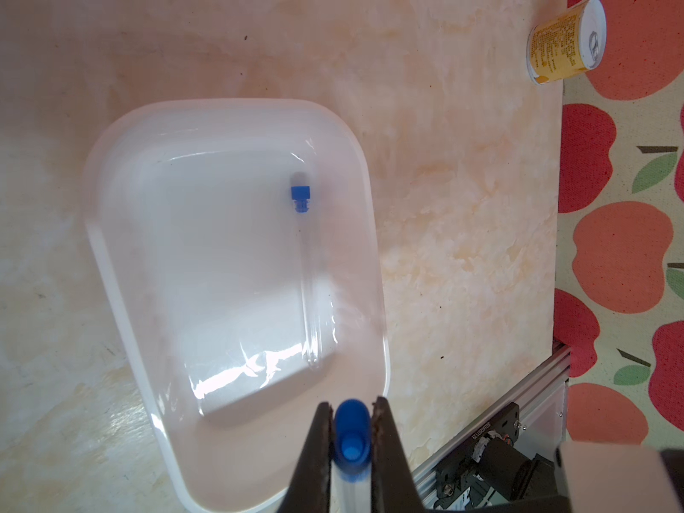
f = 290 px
Hey, which is nearer the camera, the surface at [123, 220] or the test tube seen at [351, 443]?
1. the surface at [123, 220]
2. the test tube seen at [351, 443]
Answer:
2
Which one is more in the foreground, the surface at [297, 153] or the surface at [516, 26]?
1. the surface at [297, 153]
2. the surface at [516, 26]
Answer:
1
Compare the depth of the surface at [234, 171] and the surface at [434, 118]; which is closer to the camera?
1. the surface at [234, 171]
2. the surface at [434, 118]
Answer:
1
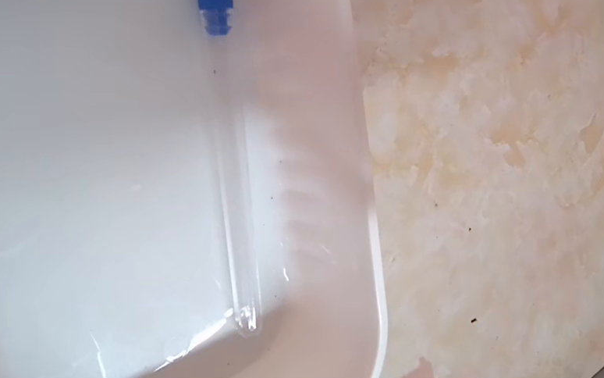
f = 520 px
Hey, which is nearer the camera, the surface at [353, 305] or the surface at [470, 52]?
1. the surface at [470, 52]
2. the surface at [353, 305]
Answer:
2
Which one is more in the foreground, the surface at [190, 208] or the surface at [8, 197]?
1. the surface at [190, 208]
2. the surface at [8, 197]
Answer:
2
Compare the depth of the surface at [570, 299] and the surface at [378, 276]; which is closer to the camera?
1. the surface at [378, 276]
2. the surface at [570, 299]
Answer:
1
